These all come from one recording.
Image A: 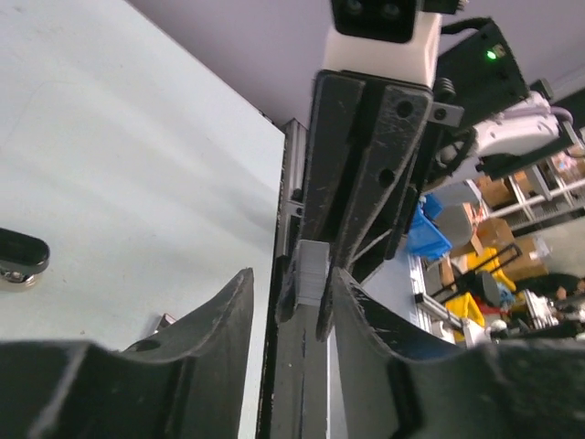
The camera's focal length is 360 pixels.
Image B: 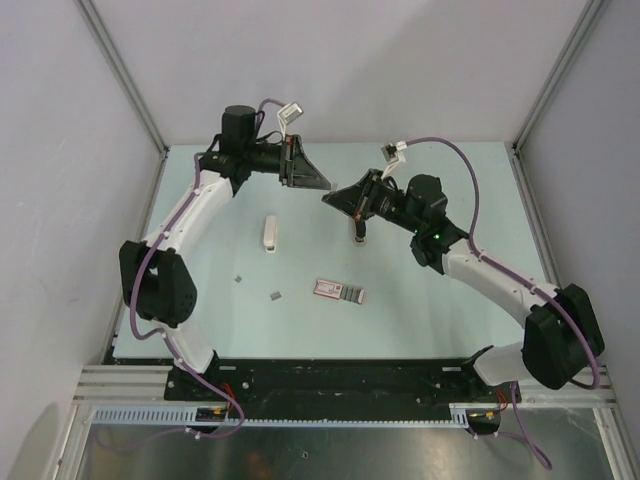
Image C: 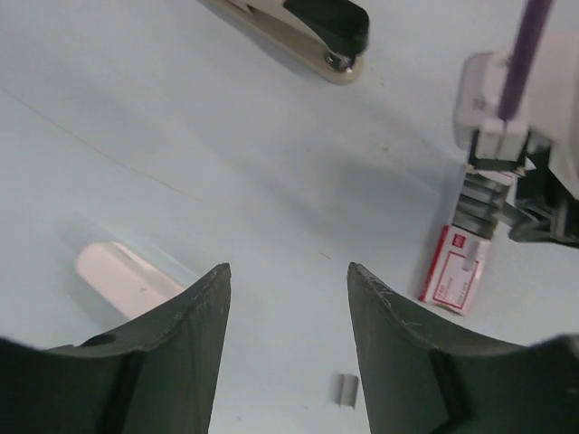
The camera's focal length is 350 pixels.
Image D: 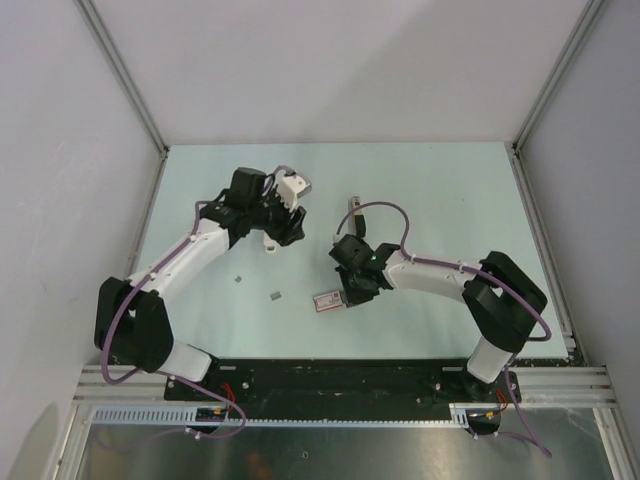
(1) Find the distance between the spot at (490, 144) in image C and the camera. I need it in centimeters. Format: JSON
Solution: {"result_cm": 14.6}
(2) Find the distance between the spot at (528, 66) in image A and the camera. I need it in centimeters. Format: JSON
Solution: {"result_cm": 65.4}
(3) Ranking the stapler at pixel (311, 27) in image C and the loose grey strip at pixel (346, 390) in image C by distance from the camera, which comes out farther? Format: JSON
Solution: {"result": "loose grey strip"}
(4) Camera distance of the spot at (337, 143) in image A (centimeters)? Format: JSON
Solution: {"result_cm": 17.4}
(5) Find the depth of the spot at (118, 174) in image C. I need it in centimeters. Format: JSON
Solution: {"result_cm": 29.2}
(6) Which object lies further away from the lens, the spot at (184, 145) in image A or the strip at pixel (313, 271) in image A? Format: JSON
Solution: {"result": "spot at (184, 145) in image A"}
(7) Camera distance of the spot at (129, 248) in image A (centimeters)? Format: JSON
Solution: {"result_cm": 43.1}
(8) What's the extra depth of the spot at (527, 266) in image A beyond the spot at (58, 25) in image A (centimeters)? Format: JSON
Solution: {"result_cm": 304.3}
